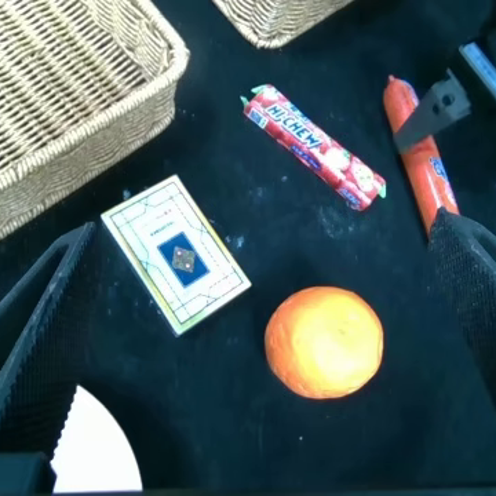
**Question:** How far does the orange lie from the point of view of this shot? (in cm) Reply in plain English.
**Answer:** 25 cm.

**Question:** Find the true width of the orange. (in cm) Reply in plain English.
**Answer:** 7 cm or so.

